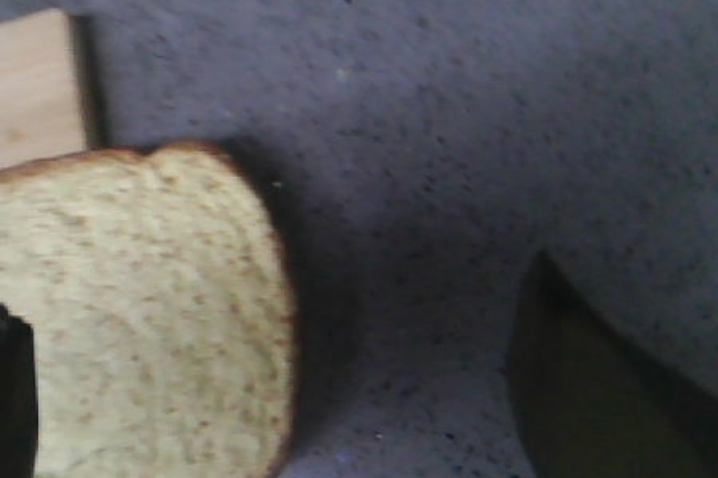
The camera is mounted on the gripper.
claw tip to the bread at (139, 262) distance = 122 millimeters
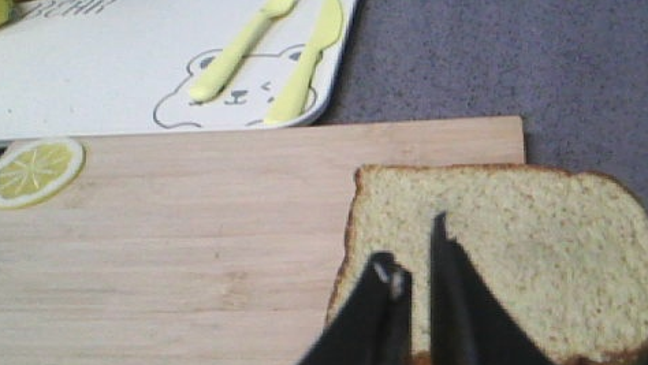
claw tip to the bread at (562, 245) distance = 197 millimeters
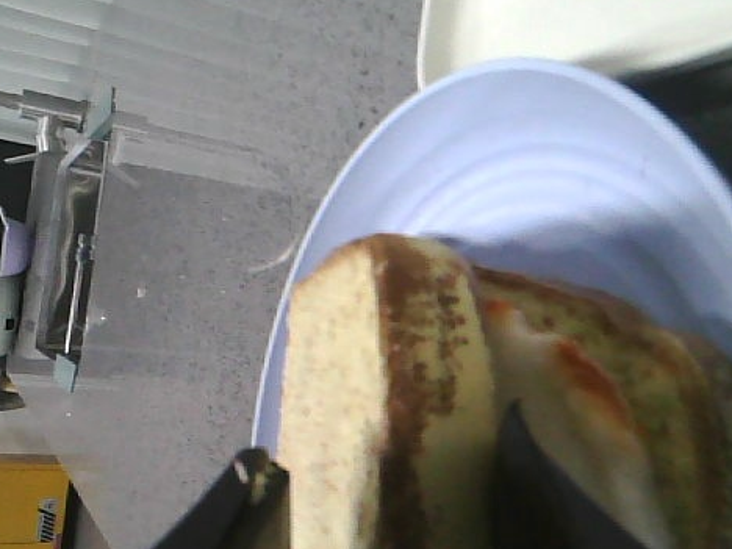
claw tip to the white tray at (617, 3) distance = 115 millimeters
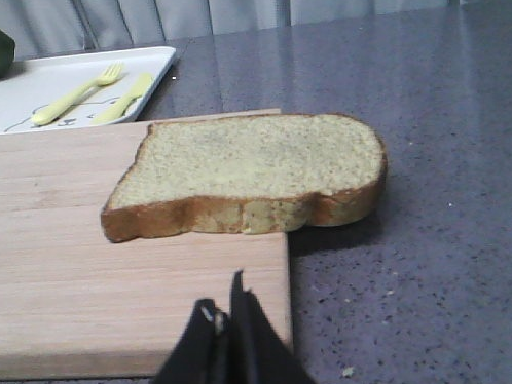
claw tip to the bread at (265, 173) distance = 155 millimeters
